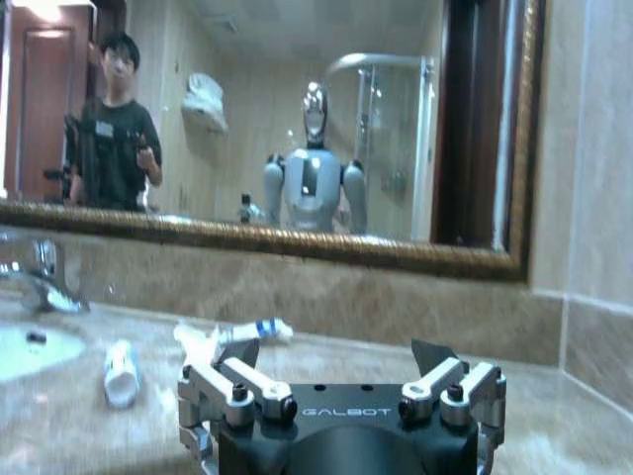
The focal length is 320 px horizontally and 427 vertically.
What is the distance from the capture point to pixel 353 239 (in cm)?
70.1

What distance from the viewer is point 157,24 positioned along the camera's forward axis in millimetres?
2346

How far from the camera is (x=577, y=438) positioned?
1.381ft

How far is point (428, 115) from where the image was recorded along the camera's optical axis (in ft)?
7.509

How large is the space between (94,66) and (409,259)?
253.4 cm

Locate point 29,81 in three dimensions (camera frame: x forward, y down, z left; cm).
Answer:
(220.1, -83.9, 199.5)

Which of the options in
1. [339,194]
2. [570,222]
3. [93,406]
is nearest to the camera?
[93,406]

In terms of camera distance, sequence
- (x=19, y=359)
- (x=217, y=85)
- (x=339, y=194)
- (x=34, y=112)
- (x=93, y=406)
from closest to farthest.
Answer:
(x=93, y=406) < (x=19, y=359) < (x=339, y=194) < (x=34, y=112) < (x=217, y=85)

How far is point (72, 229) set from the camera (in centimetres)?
79.6

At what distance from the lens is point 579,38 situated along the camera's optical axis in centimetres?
67.1

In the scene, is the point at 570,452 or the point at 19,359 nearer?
the point at 570,452

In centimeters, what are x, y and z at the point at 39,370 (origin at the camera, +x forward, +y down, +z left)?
(45.2, 13.4, 39.6)

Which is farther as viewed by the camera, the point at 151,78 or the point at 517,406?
the point at 151,78

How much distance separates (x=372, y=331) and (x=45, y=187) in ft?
8.095

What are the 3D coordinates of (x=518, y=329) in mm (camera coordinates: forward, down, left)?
(681, 135, -426)

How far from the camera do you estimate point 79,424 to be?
348 mm

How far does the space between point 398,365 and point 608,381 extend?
1.150 feet

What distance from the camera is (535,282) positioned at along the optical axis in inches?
26.95

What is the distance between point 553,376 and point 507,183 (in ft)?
1.009

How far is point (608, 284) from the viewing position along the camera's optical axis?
1.842 feet

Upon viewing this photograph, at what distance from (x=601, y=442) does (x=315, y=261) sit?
0.519 m

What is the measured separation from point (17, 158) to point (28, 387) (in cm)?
253.0

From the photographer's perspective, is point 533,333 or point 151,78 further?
point 151,78
